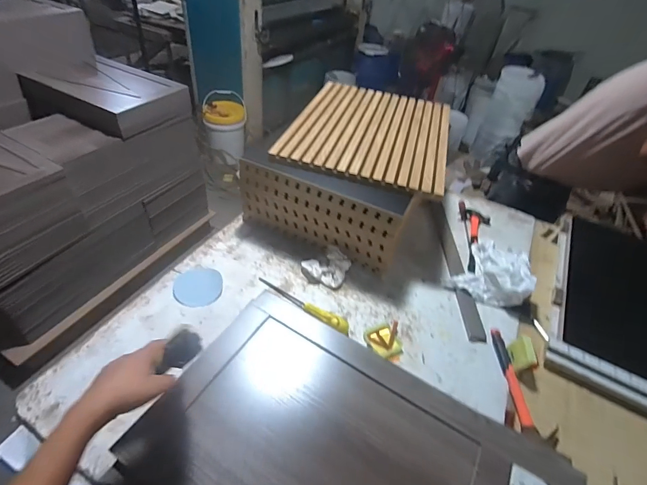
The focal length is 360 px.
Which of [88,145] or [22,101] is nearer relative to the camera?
[88,145]

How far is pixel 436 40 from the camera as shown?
1.848m

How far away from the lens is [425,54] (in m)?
1.941

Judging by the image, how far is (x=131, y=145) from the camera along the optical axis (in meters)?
1.466

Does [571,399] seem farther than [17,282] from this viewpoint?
No

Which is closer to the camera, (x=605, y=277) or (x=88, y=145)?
(x=88, y=145)

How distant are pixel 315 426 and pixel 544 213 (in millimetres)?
1223

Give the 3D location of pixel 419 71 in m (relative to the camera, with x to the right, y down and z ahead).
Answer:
(0.534, -0.953, 1.993)

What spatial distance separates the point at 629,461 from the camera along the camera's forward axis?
2.160ft

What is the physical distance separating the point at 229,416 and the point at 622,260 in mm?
1559

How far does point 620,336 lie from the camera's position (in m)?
1.403

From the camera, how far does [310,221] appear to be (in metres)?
0.931

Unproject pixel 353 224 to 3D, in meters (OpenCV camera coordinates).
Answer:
(0.074, -0.045, 0.873)

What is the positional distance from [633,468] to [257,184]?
96.0 centimetres

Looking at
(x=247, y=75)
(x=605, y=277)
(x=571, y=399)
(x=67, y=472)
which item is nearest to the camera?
(x=67, y=472)

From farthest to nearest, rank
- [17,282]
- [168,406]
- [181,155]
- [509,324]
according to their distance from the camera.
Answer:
1. [181,155]
2. [17,282]
3. [509,324]
4. [168,406]

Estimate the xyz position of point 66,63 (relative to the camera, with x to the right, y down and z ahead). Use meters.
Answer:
(-1.242, -0.864, 1.675)

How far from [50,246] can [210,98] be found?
1575 millimetres

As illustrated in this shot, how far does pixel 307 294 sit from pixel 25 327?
1196 millimetres

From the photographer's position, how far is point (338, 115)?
1101 mm

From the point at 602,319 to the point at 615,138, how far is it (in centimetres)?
78.6

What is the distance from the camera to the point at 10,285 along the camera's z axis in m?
1.218

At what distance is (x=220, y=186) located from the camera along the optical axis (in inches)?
93.88
